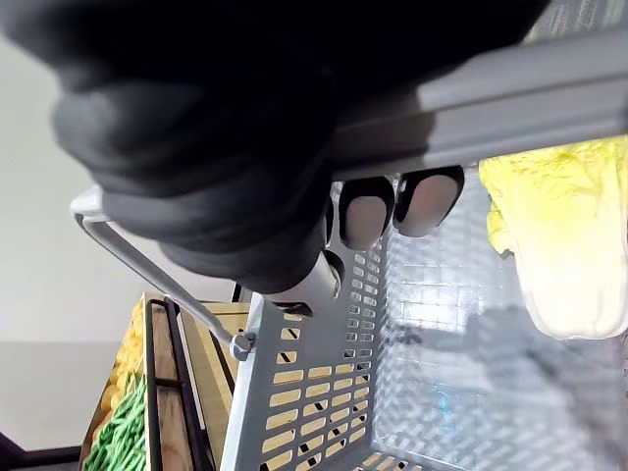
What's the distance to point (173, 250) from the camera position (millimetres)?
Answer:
~72mm
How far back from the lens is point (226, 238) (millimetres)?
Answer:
~65mm
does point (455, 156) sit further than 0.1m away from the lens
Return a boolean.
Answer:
false
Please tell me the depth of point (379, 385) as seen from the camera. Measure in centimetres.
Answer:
~30.6cm
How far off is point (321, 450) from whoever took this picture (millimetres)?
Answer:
~249mm
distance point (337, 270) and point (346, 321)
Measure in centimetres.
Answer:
~17.5cm
